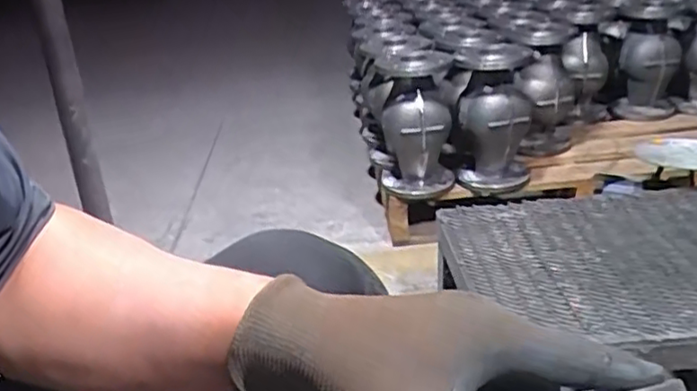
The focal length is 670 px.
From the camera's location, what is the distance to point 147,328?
1.127 ft

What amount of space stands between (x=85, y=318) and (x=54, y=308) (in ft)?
0.073

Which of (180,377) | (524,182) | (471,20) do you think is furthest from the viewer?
(471,20)

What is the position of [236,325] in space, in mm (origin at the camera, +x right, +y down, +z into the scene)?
(-54, 64, 325)

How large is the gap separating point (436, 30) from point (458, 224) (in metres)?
0.648

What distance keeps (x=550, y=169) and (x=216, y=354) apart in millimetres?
1228

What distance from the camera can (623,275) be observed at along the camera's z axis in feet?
2.948

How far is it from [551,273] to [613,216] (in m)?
0.201

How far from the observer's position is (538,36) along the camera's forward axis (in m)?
1.405

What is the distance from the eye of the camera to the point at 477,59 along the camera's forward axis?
1274mm

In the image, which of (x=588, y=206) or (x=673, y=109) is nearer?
(x=588, y=206)

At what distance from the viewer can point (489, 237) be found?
102.6 cm

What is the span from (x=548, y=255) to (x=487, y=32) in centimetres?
63.2

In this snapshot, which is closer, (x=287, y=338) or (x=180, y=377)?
(x=287, y=338)

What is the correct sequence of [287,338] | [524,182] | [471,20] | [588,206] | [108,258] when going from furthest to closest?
1. [471,20]
2. [524,182]
3. [588,206]
4. [108,258]
5. [287,338]

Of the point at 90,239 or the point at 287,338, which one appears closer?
the point at 287,338

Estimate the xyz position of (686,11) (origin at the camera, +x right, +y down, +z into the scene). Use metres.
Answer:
(0.778, -0.425, 1.536)

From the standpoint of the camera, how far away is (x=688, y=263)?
0.890 metres

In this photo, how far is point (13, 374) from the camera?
1.275ft

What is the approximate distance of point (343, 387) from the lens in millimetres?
293

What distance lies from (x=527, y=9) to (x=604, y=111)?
35.8 centimetres

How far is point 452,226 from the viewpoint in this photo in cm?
108.0

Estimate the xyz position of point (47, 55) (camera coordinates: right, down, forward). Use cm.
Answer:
(-36.8, -17.2, 81.5)
